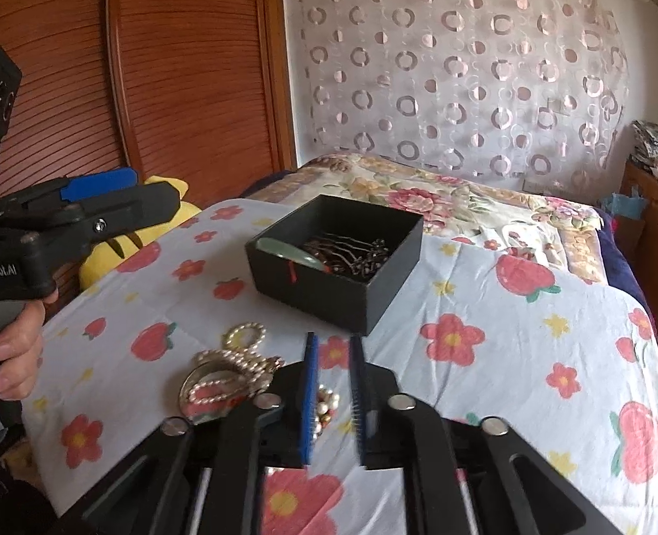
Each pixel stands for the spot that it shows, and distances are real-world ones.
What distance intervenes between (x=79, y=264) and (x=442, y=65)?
6.798 ft

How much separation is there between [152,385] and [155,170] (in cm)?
82.9

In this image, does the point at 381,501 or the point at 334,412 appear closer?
the point at 381,501

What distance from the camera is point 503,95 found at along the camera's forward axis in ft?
4.65

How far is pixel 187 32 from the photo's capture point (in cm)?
70.2

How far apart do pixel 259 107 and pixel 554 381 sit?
1.34 metres

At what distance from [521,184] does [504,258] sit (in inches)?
71.41

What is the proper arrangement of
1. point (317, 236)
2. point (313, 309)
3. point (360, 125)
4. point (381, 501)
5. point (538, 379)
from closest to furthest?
point (381, 501), point (538, 379), point (313, 309), point (317, 236), point (360, 125)

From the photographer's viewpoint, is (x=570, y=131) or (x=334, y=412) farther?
(x=570, y=131)

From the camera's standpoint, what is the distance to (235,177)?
1.15 metres

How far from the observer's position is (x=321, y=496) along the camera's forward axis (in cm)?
14.1

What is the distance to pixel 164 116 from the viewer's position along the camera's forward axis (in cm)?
77.2

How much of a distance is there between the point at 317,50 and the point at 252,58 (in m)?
1.04

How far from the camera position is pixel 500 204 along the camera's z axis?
103.1 cm

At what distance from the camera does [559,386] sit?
17.4cm

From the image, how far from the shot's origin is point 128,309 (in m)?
0.29

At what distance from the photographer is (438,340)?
23.3 centimetres

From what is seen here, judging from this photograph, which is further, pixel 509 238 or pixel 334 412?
pixel 509 238

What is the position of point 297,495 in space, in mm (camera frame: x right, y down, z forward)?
(-19, 136, 142)

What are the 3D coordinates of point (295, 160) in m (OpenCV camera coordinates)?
(-0.272, -0.863, 2.336)

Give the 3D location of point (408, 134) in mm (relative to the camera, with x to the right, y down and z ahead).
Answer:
(539, -909, 1872)

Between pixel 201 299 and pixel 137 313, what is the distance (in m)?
0.08

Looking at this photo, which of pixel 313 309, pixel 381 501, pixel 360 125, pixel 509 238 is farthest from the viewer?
pixel 360 125
